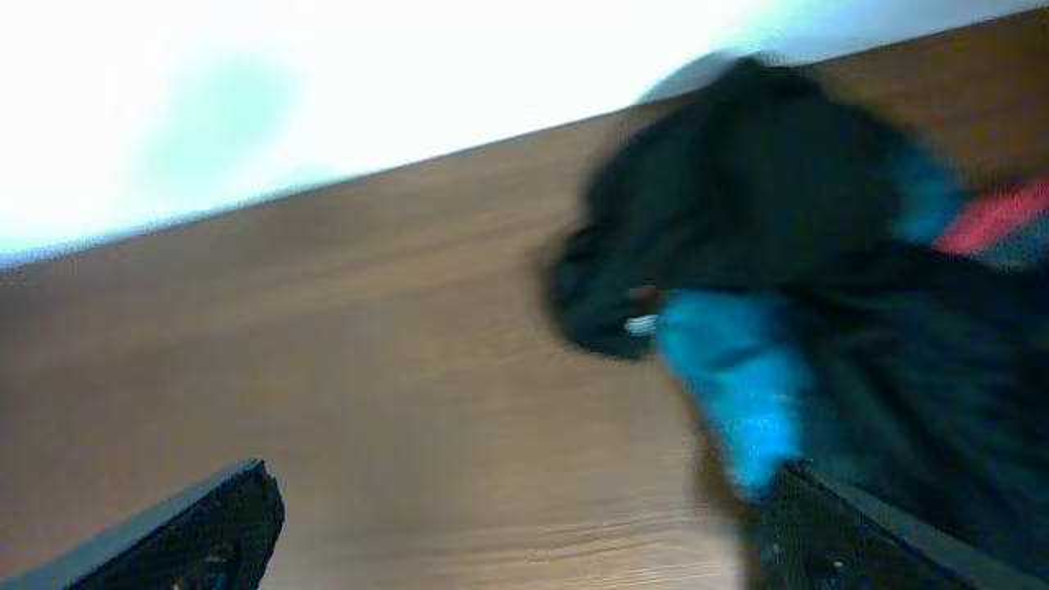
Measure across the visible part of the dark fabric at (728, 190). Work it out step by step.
Actual span ≈ 30.1 cm
Edges: (548, 278), (873, 120)
Apparent span = √((873 − 548)² + (278 − 120)²) = 361 px
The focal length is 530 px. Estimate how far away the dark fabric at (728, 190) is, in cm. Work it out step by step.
Depth = focal length × actual span / apparent span = 530 × 30.1 / 361 = 44.2 cm
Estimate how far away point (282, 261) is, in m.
0.580
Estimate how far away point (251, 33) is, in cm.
40.9
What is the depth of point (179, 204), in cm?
60.4
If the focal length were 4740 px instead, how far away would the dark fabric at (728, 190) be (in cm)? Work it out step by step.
Depth = focal length × actual span / apparent span = 4740 × 30.1 / 361 = 395.2 cm
